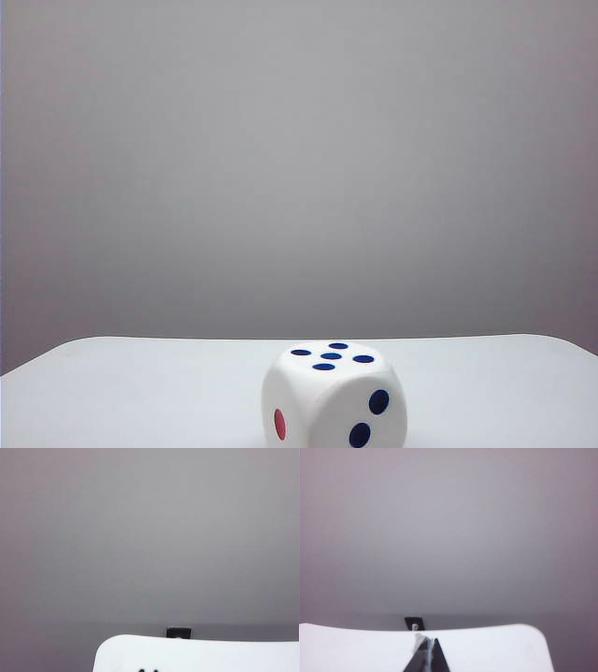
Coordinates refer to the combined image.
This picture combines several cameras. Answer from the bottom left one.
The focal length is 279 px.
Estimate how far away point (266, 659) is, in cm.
51.8
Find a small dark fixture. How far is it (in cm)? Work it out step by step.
Location: (178, 633)
Opposite edges: (166, 633), (190, 633)
Apparent span = 190 - 166 = 24 px
True span ~ 8.8 cm
Distance from the camera = focal length * true span / apparent span = 279 * 8.8 / 24 = 102.3 cm
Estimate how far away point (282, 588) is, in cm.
93.7
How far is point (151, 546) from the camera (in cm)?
82.3
